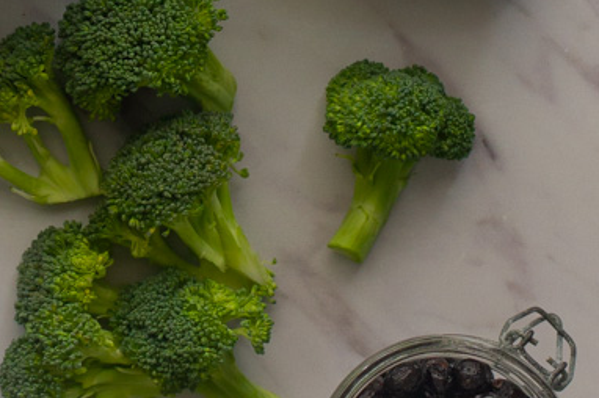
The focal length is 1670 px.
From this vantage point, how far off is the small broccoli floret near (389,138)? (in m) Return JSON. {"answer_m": 0.504}
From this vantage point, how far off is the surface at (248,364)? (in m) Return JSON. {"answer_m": 0.531}
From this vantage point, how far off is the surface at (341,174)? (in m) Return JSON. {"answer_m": 0.530}
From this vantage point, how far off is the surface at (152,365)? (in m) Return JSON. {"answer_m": 0.506}
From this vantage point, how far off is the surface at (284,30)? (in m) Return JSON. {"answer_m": 0.530}
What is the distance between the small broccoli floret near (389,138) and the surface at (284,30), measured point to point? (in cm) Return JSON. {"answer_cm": 5.1}
